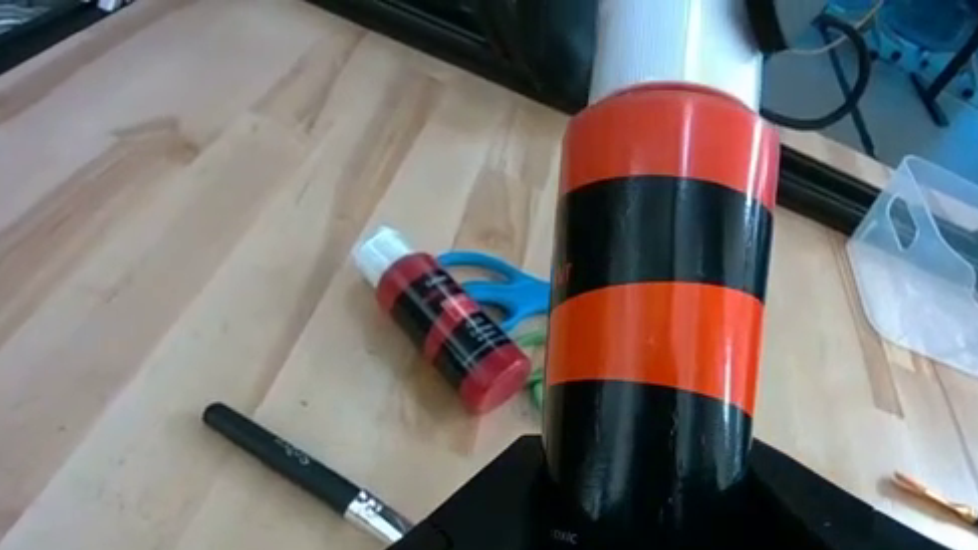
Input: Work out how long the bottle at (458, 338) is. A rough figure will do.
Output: I'd say 10 centimeters.
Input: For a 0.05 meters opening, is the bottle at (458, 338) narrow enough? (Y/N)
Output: Y
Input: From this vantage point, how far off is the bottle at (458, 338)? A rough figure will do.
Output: It's 28 centimeters away.
